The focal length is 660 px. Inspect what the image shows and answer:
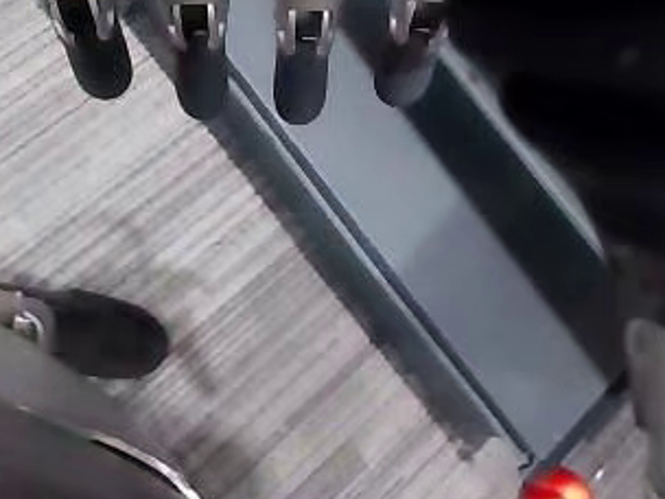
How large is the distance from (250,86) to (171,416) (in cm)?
28.2

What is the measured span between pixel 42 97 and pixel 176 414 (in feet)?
0.955

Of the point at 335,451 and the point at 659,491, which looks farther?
the point at 335,451

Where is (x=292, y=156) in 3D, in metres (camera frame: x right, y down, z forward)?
(-0.030, -0.066, 0.475)

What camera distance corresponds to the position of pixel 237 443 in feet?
1.861

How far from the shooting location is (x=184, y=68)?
159 millimetres

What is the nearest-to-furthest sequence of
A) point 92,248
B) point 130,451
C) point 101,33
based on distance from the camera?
point 101,33 → point 130,451 → point 92,248

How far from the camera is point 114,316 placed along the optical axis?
21.22 inches

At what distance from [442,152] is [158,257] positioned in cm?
25.1

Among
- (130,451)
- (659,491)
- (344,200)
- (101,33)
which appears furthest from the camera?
(344,200)

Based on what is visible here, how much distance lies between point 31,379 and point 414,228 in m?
0.316

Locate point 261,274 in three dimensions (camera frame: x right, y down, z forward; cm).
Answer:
(-6.4, 2.2, 59.0)

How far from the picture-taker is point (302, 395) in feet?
1.933

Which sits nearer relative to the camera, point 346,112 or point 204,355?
point 346,112

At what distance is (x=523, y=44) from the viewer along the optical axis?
6.6 centimetres

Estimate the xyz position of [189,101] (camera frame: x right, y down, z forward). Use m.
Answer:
(-0.037, -0.038, 0.171)

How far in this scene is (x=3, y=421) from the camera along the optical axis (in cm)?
15.2

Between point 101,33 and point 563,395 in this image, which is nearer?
point 101,33

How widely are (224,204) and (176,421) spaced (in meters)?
0.193

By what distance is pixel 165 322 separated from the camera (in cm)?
55.9

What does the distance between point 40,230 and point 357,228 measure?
0.265 meters

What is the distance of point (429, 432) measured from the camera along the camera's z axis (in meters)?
0.621

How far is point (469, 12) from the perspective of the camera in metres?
0.069
